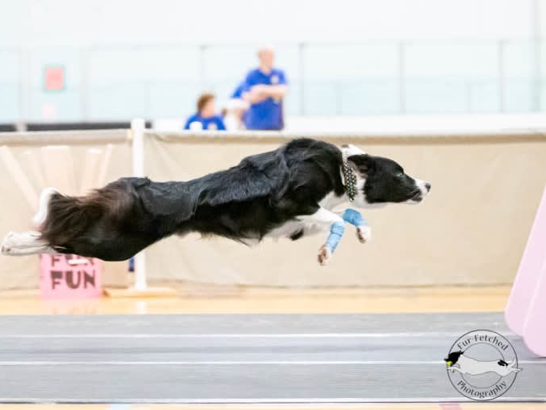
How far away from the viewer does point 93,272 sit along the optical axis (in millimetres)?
14876

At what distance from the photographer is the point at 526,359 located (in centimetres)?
884

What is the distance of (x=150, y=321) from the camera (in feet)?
39.4

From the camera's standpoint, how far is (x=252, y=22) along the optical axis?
1034 inches

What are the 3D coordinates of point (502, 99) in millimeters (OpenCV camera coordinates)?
(3006, -1387, 22812)

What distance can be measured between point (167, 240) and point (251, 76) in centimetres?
227

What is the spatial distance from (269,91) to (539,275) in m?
6.70

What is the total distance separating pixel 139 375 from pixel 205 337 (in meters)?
2.21

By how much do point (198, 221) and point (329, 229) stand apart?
0.67 meters

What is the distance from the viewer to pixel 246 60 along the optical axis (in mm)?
23952

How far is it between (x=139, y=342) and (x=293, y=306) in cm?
377

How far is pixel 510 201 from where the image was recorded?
15315mm

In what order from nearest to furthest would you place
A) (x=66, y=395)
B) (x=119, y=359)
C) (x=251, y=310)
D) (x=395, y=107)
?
(x=66, y=395) → (x=119, y=359) → (x=251, y=310) → (x=395, y=107)

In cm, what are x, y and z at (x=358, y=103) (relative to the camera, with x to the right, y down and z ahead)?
(111, -131, 2255)

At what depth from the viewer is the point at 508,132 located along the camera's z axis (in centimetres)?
1526

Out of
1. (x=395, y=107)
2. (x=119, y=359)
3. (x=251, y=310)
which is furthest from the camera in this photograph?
(x=395, y=107)

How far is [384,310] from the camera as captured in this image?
1320 cm

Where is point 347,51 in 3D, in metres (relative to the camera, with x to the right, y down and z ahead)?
(1.00, -2.06, 23.36)

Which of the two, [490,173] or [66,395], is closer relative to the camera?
[66,395]

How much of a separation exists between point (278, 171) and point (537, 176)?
683cm

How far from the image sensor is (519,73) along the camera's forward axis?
23235mm

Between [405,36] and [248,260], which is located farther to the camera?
[405,36]

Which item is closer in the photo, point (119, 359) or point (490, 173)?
point (119, 359)
